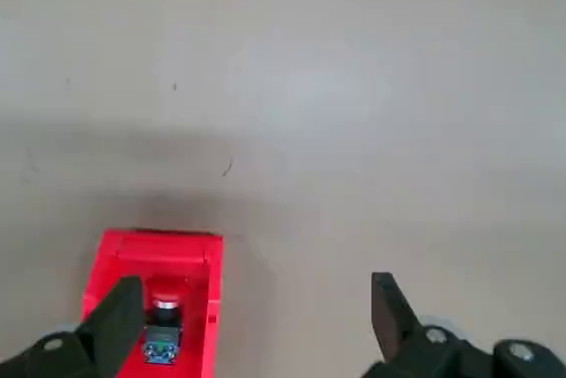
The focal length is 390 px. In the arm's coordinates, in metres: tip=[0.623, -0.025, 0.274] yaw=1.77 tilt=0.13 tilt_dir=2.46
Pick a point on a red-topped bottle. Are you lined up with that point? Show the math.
Red-topped bottle: pixel (163, 329)
Where the gripper would land: (250, 183)
Gap right in the picture ≈ -0.090 m
Gap up in the picture ≈ -0.146 m
Picture right, in the arm's axes = (cos(yaw), sin(yaw)) = (cos(1.77), sin(1.77)) = (-0.198, 0.980)
Picture up, in the arm's axes = (-sin(yaw), cos(yaw)) = (-0.980, -0.198)
Move = gap right × picture right + gap up × picture up = -0.090 × (-0.198, 0.980) + (-0.146) × (-0.980, -0.198) = (0.161, -0.059) m
Goal = tip + move = (0.623, -0.025) + (0.161, -0.059) = (0.784, -0.084) m
Distance to move = √(0.161² + (-0.059)²) = 0.171 m
Lined up (within 0.02 m)? 0.171 ≥ 0.02, so no
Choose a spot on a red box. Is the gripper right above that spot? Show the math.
Red box: pixel (121, 265)
Where the gripper would land: (250, 183)
Gap right in the picture ≈ -0.123 m
Gap up in the picture ≈ -0.070 m
Picture right, in the arm's axes = (cos(yaw), sin(yaw)) = (cos(1.77), sin(1.77)) = (-0.198, 0.980)
Picture up, in the arm's axes = (-sin(yaw), cos(yaw)) = (-0.980, -0.198)
Move = gap right × picture right + gap up × picture up = -0.123 × (-0.198, 0.980) + (-0.070) × (-0.980, -0.198) = (0.093, -0.107) m
Goal = tip + move = (0.623, -0.025) + (0.093, -0.107) = (0.716, -0.132) m
Distance to move = √(0.093² + (-0.107)²) = 0.142 m
Lined up (within 0.02 m)? 0.142 ≥ 0.02, so no
